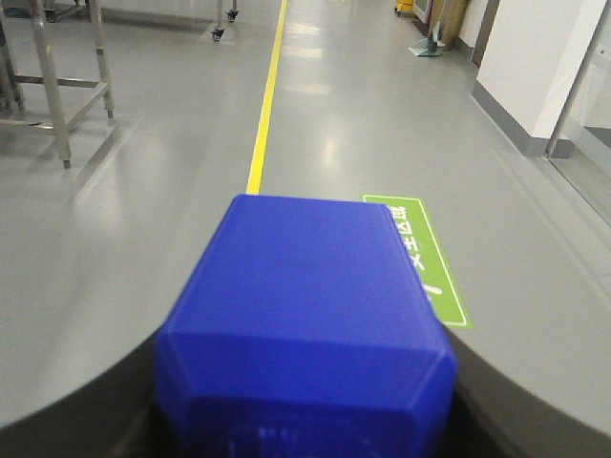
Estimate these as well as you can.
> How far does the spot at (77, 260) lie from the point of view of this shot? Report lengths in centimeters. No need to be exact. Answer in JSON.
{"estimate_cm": 159}
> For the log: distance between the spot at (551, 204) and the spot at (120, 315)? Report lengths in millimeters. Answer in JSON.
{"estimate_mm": 1898}
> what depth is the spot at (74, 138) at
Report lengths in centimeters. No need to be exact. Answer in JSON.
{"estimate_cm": 229}
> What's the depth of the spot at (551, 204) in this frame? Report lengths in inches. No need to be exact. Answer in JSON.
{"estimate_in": 87}
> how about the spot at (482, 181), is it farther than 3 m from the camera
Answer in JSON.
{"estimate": false}
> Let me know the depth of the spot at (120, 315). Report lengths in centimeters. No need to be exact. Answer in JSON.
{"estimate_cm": 141}
